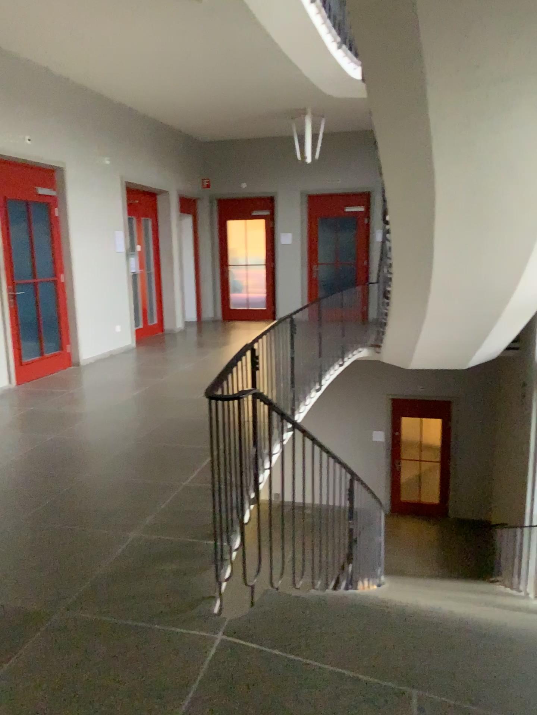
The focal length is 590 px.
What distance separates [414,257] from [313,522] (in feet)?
8.17

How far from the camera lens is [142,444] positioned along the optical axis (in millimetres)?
4359

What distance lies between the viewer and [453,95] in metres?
3.35

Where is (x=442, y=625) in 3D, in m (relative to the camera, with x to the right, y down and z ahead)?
(0.68, 1.08, 2.31)

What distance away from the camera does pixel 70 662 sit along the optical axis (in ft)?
6.88

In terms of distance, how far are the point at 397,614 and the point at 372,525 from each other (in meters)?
2.40

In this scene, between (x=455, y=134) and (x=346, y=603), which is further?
(x=455, y=134)

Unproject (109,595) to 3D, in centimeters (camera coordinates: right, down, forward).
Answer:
(-67, 104, 250)

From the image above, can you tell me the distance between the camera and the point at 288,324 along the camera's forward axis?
15.5 ft

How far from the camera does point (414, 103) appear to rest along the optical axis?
3516 mm

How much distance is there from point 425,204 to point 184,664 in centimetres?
345

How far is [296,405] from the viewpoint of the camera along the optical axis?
4879 mm

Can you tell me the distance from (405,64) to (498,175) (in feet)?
3.68

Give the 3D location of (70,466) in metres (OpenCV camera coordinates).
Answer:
(-1.31, 0.78, 3.93)

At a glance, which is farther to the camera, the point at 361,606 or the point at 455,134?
the point at 455,134

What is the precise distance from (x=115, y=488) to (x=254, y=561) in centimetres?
115

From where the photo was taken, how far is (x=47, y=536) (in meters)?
3.01

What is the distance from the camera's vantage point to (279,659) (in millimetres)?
2088

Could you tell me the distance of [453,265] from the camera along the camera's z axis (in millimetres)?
4832

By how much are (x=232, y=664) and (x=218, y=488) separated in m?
0.65
